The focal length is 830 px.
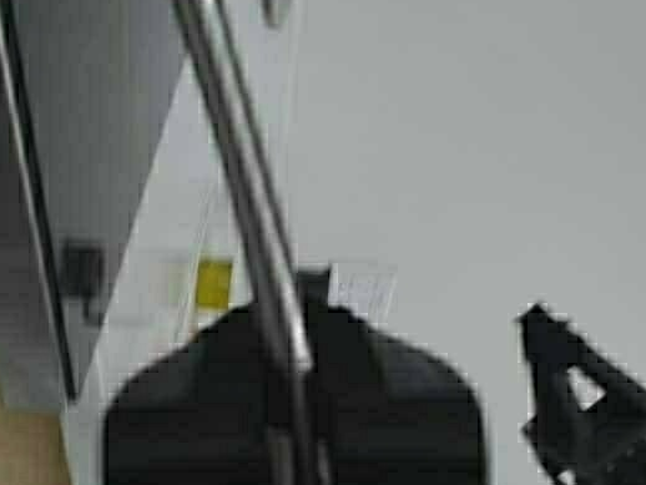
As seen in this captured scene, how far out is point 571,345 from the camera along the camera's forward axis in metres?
0.375

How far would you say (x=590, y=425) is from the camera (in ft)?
1.238

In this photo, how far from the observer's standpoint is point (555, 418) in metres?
0.378

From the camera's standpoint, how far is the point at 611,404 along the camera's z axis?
388mm

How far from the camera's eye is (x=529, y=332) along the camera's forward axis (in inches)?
14.97

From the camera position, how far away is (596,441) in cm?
37.7

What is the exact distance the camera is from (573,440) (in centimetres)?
37.2

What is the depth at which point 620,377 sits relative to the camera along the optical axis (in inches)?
15.00
